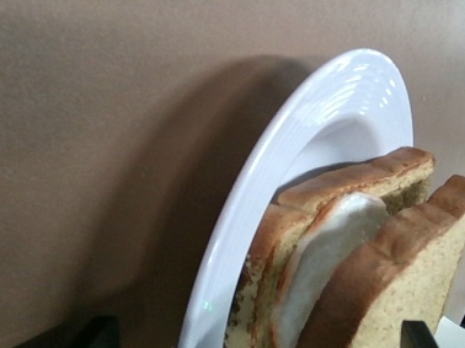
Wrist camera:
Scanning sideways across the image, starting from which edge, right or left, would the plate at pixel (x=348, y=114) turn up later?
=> left
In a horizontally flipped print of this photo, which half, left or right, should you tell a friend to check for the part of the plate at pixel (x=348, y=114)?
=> left
